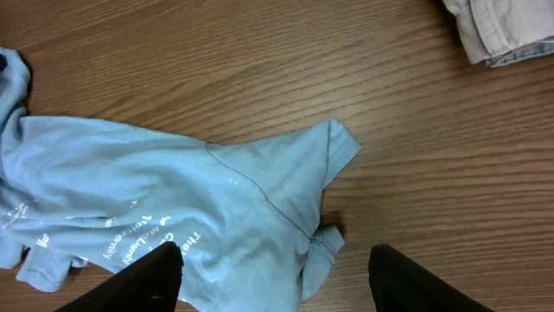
Comparing the point at <219, 126> and the point at <109, 288>, the smaller distance from the camera belongs to the point at <109, 288>.
The point at <381, 83> sits 26.6cm from the camera.
From where the picture was taken, the point at <389, 295> is about 8.1cm away.
